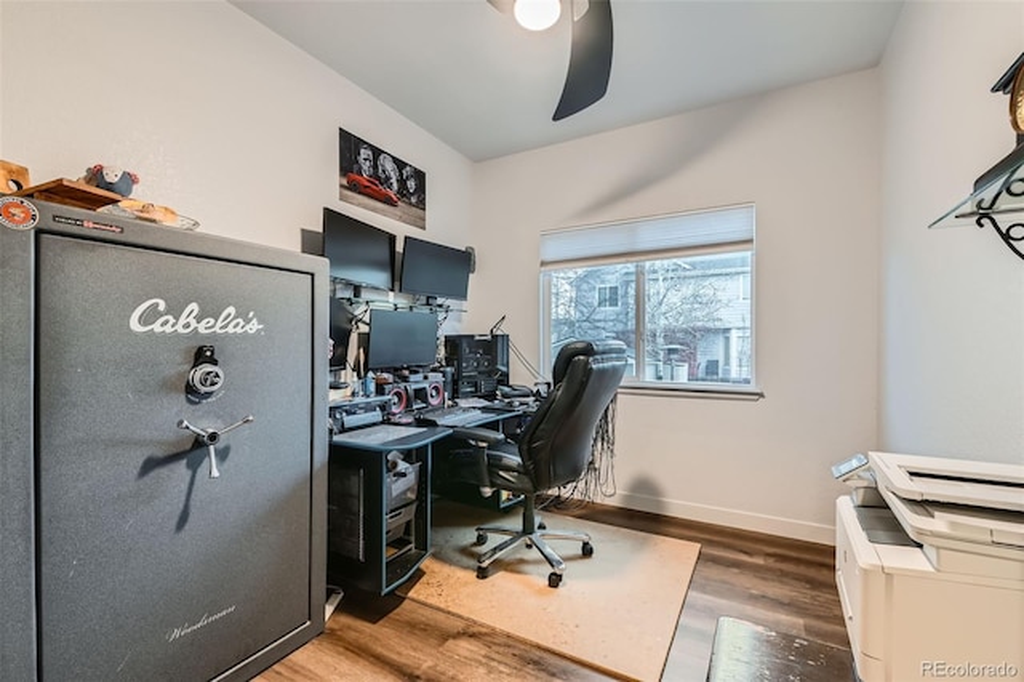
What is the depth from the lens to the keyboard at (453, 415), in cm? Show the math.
Edge pixels: (417, 416), (480, 416)
Real span across the line of sight ≈ 35.5 cm
Apparent span = 480 - 417 = 63 px
Focal length ≈ 420 px
Depth = focal length · real span / apparent span = 420 · 35.5 / 63 = 236.7 cm
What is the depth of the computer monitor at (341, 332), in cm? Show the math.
Edge pixels: (340, 299), (340, 368)
Real span across the line of sight ≈ 37.2 cm
Apparent span = 368 - 299 = 69 px
Depth = focal length · real span / apparent span = 420 · 37.2 / 69 = 226.4 cm
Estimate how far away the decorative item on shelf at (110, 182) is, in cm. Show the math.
Edge pixels: (85, 169), (135, 187)
Real span across the line of sight ≈ 18.2 cm
Apparent span = √((135 - 85)² + (187 - 169)²) = 53 px
Depth = focal length · real span / apparent span = 420 · 18.2 / 53 = 144.2 cm
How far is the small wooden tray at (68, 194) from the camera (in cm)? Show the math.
Edge pixels: (14, 193), (122, 201)
Real span across the line of sight ≈ 30.0 cm
Apparent span = √((122 - 14)² + (201 - 193)²) = 108 px
Depth = focal length · real span / apparent span = 420 · 30.0 / 108 = 116.7 cm
